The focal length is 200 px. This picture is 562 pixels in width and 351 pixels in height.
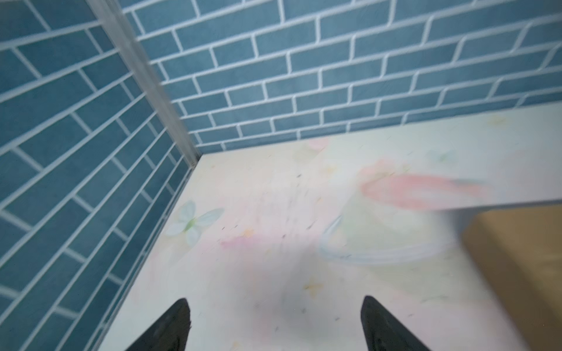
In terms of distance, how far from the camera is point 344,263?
0.882 ft

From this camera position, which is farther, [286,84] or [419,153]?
[286,84]

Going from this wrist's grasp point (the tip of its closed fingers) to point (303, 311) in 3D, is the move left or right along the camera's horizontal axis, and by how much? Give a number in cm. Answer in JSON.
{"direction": "right", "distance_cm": 3.8}

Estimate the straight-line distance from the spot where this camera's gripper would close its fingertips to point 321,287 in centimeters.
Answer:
18.5

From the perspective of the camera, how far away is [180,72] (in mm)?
449

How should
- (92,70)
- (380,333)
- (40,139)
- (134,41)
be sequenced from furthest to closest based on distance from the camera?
(134,41) → (92,70) → (40,139) → (380,333)

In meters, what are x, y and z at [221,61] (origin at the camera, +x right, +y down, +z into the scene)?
(-0.113, -0.262, 0.424)

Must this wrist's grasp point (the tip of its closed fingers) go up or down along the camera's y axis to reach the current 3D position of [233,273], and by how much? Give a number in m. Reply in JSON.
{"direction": "down", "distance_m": 0.063}

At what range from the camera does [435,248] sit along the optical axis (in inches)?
10.05

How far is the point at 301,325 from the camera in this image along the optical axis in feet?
0.764

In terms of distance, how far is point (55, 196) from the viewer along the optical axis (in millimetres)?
283

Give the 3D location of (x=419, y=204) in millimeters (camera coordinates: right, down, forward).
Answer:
(224, 18, 301)

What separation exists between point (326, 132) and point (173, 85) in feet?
1.282

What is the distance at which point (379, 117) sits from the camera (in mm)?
470

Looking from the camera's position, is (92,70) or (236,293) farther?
(92,70)

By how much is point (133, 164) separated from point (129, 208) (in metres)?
0.086

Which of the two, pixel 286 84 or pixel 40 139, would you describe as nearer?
pixel 40 139

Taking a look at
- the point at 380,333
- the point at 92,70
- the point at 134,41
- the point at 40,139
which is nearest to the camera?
the point at 380,333

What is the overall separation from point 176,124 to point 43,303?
1.309ft

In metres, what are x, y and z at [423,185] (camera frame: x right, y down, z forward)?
(0.246, -0.009, 0.321)

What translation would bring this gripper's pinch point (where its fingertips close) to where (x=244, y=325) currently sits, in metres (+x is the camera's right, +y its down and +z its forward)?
(-0.034, 0.105, 0.152)

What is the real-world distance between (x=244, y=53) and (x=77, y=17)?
0.276m

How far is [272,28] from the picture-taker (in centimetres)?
37.6

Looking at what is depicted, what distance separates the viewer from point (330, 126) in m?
0.499

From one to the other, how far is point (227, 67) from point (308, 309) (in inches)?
17.95

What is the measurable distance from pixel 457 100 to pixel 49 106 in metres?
0.740

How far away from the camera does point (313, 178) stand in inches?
15.37
